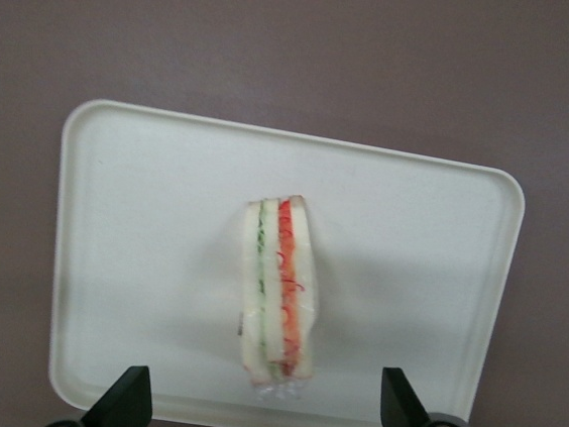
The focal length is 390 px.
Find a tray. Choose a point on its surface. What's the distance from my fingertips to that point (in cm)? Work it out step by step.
Where the fingertips would meet: pixel (269, 373), depth ≈ 16.3 cm
Tray: pixel (123, 202), depth ≈ 32.5 cm
Ahead = object depth - fingertip depth = 32.5 - 16.3 = 16.2 cm
Right of the fingertips ≈ -13.4 cm
Down from the fingertips ≈ -9.0 cm
Straight-line distance = √(ahead² + right² + down²) = √(16.2² + (-13.4)² + (-9.0)²) = 22.9 cm
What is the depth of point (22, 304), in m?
0.338
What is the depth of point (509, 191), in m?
0.334
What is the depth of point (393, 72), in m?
0.315
